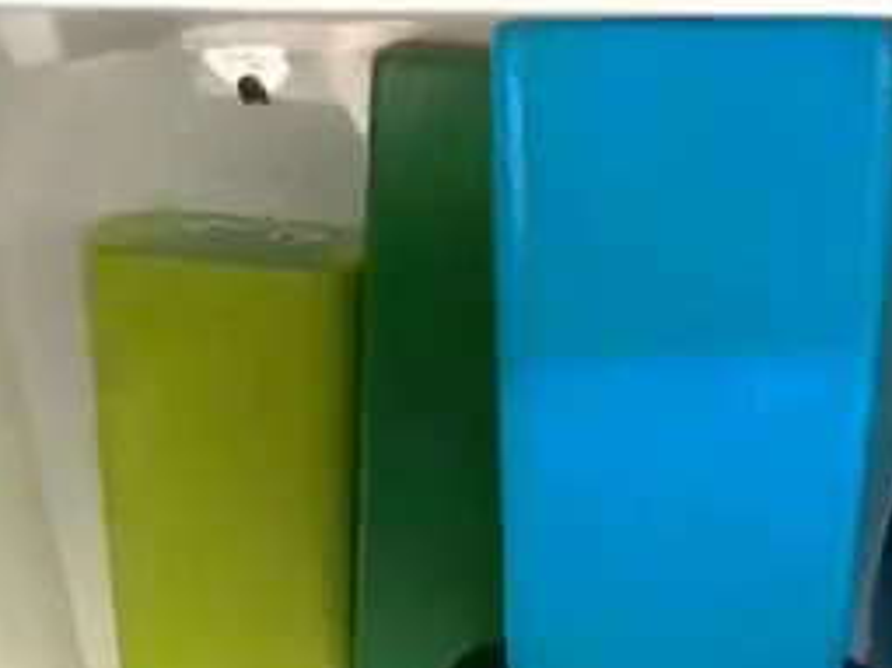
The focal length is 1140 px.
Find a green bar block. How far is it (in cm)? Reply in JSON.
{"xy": [222, 292], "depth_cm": 10.0}
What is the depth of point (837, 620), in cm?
7.9
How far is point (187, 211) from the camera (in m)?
0.111
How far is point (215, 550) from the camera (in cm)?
10.8
